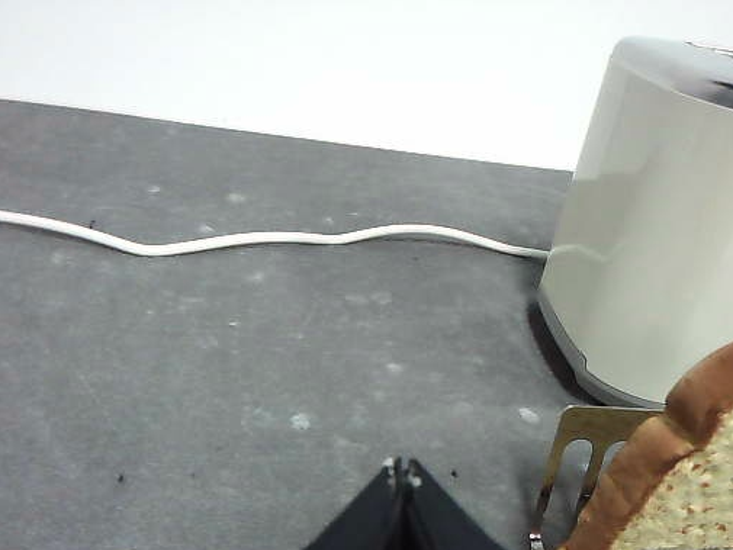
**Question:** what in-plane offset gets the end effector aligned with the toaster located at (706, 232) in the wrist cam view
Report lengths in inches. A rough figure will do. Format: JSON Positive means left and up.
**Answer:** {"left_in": -5, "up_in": 1}

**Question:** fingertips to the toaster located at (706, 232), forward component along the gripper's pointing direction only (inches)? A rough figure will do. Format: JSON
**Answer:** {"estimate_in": 7}

